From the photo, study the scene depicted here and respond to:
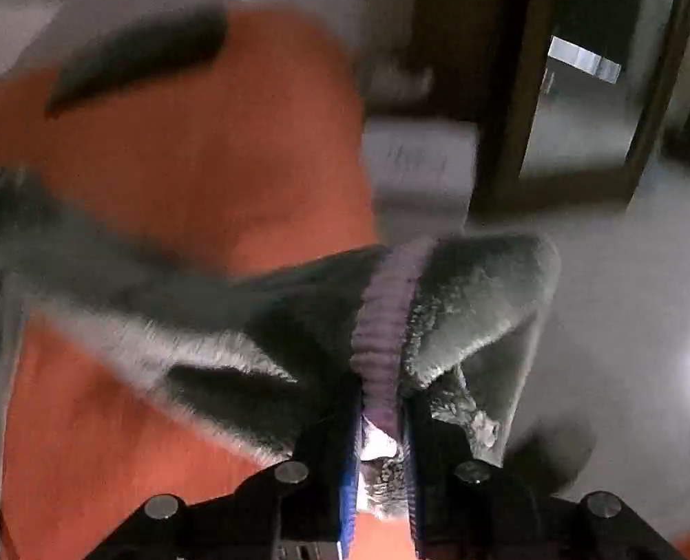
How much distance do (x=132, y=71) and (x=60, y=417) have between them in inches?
21.72

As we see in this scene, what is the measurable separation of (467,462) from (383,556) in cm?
16.8

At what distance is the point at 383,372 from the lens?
0.379ft

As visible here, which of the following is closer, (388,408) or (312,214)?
(388,408)

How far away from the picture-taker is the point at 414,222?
899mm

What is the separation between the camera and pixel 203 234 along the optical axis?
0.330m

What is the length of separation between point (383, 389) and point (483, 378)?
5.1 cm

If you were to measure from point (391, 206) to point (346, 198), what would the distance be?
0.540m

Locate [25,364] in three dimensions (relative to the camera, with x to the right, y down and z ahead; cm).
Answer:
(-25.1, 6.6, 25.6)

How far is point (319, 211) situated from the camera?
34.6 cm

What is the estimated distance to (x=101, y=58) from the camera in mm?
582

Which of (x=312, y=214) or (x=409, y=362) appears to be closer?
(x=409, y=362)

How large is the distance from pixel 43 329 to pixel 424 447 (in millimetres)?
317

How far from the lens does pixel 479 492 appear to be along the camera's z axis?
0.230 ft

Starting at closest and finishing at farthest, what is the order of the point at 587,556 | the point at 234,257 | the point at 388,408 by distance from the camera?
the point at 587,556, the point at 388,408, the point at 234,257

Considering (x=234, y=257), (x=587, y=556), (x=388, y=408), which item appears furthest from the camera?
(x=234, y=257)

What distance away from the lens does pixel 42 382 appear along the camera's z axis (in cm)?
25.1

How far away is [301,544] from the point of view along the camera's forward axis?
2.66 inches

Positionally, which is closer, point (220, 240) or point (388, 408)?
point (388, 408)

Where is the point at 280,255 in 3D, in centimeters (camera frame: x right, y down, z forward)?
(-4.7, -1.8, 31.0)

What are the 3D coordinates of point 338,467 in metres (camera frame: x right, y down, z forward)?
(-0.002, 0.039, 0.083)

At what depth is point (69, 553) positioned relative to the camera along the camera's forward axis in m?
0.184

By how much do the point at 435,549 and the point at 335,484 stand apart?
2.4 centimetres
